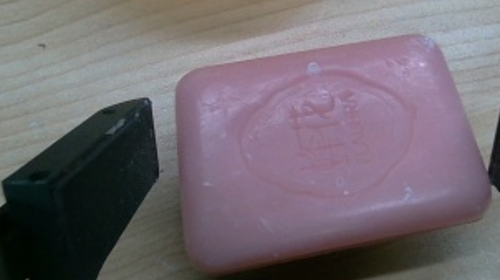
1. What width must the gripper clear to close on the pink soap bar at <331, 163>? Answer in a sentence.
The pink soap bar at <331, 163> measures 0.050 meters across.
2. longest dimension the pink soap bar at <331, 163>
Answer in a sentence.
The longest visible dimension of the pink soap bar at <331, 163> is 0.075 meters.
